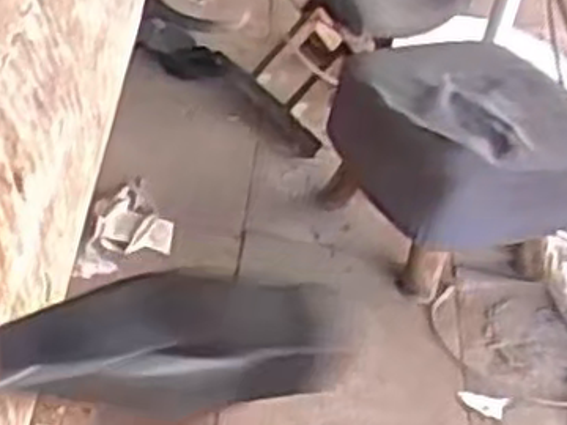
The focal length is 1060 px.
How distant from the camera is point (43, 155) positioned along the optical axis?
674mm

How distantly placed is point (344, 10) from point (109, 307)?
1330 mm

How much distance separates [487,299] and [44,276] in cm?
90.1

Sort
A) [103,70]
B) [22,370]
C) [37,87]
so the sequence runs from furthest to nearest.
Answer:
[103,70]
[37,87]
[22,370]

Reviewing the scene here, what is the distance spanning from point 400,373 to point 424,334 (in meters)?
0.083

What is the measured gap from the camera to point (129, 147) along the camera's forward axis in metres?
1.525

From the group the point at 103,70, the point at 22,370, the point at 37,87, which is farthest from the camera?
the point at 103,70

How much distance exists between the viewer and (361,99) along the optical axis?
1.481 meters

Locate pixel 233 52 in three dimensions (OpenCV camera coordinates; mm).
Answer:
(-89, -285, 1892)

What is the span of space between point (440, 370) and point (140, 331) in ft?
3.759

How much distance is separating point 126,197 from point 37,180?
81.5cm

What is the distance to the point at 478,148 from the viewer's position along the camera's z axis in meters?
1.313

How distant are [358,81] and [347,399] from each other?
436 millimetres

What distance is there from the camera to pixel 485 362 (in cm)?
136.7

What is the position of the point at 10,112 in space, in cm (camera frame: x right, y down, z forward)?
(-16.5, -6.1, 62.8)

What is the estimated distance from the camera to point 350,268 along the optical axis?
57.89 inches

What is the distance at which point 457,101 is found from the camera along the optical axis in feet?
4.628

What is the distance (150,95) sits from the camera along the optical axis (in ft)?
5.388

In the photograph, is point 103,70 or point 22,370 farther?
point 103,70

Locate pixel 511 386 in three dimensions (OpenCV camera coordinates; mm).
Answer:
(275, 213, 1342)

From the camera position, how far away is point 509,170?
4.261 ft
